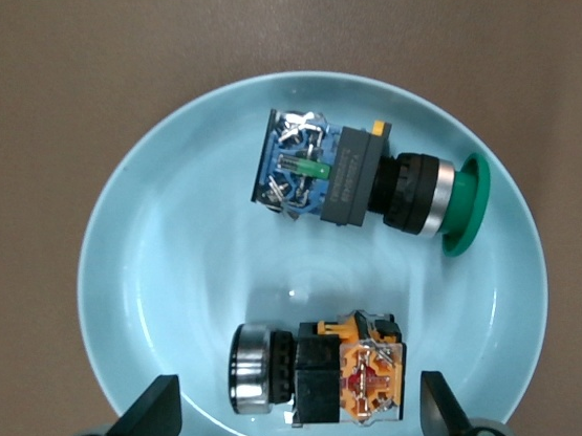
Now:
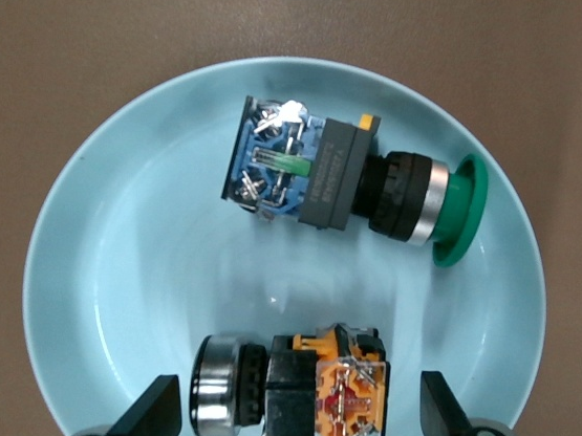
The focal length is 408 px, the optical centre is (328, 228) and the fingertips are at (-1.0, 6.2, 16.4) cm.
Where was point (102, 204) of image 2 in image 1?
[142, 209]
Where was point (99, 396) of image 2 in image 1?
[143, 380]
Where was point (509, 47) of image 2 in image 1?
[508, 51]
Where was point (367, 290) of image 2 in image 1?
[383, 279]
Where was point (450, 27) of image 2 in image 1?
[453, 35]
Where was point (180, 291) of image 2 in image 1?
[214, 285]
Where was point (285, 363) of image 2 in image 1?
[311, 346]
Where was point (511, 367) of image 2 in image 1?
[517, 347]
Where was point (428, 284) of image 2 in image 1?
[439, 272]
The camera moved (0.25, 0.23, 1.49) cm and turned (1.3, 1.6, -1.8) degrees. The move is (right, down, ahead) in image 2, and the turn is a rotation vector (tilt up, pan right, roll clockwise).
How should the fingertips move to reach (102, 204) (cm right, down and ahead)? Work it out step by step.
Match in image 1: (142, 209)
Lens distortion: small
Without the rotation = (142, 209) rotated by (-1.3, -1.6, 1.8) degrees = (129, 212)
Disparity in x = 129 - 102 = 27 px
Pixels from centre = 129 - 328 = -199 px
Depth = (focal length × move right - pixels from centre × move ahead) / disparity = (408 × 0.25 - (-199) × 1.49) / 27 = (102 - (-296.51)) / 27 = 398.51 / 27 = 14.8 cm
Right of the camera = (x - centre x) × depth / focal length = (102 - 328) × 14.8 / 408 = -8.2 cm
Down from the camera = (y - centre y) × depth / focal length = (204 - 228) × 14.8 / 408 = -0.9 cm
Offset = (right, down, depth) - fingertips = (-8.2, -0.9, 14.8) - (-1.0, 6.2, 16.4) = (-7.2, -7.1, -1.6) cm
Between the fingers? no
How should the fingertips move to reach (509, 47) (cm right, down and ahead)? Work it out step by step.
Match in image 1: (508, 51)
Lens distortion: small
Without the rotation = (508, 51) rotated by (-1.3, -1.6, 1.8) degrees = (498, 69)
Disparity in y = 69 - 47 = 22 px
Pixels from centre = 69 - 228 = -159 px
Depth = (focal length × move down - pixels from centre × move ahead) / disparity = (408 × 0.23 - (-159) × 1.49) / 22 = (93.84 - (-236.91)) / 22 = 330.75 / 22 = 15.0 cm
Right of the camera = (x - centre x) × depth / focal length = (509 - 328) × 15.0 / 408 = 6.7 cm
Down from the camera = (y - centre y) × depth / focal length = (47 - 228) × 15.0 / 408 = -6.7 cm
Offset = (right, down, depth) - fingertips = (6.7, -6.7, 15.0) - (-1.0, 6.2, 16.4) = (7.7, -12.9, -1.4) cm
Between the fingers? no
